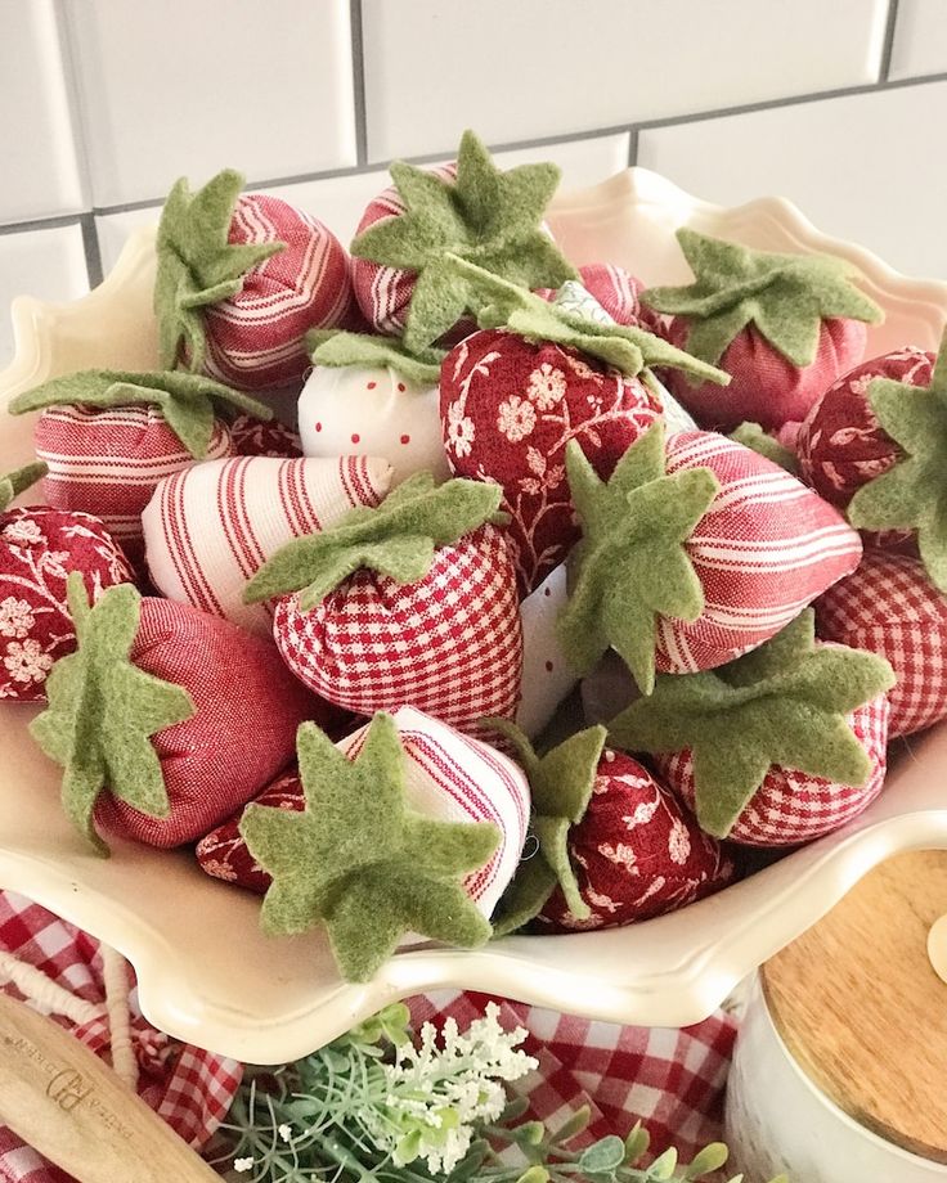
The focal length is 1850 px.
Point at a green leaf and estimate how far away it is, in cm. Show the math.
Position in the image: (761, 720)
Edge pixels: (616, 743), (892, 682)
Apparent span = √((892 - 616)² + (743 - 682)²) = 283 px
True span ≈ 6.1 cm
Depth = focal length · true span / apparent span = 1850 · 6.1 / 283 = 39.9 cm
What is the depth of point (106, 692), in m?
0.392
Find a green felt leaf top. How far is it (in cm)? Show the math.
Position in the image: (571, 327)
Edge pixels: (445, 262), (726, 383)
Apparent span = √((726 - 445)² + (383 - 262)²) = 306 px
True span ≈ 6.9 cm
Depth = focal length · true span / apparent span = 1850 · 6.9 / 306 = 41.7 cm
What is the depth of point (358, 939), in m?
0.363
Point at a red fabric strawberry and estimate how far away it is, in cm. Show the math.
Position in the image: (165, 718)
Edge pixels: (34, 720), (330, 720)
Apparent span = 330 - 34 = 296 px
True span ≈ 6.4 cm
Depth = focal length · true span / apparent span = 1850 · 6.4 / 296 = 40.0 cm
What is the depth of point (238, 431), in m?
0.480
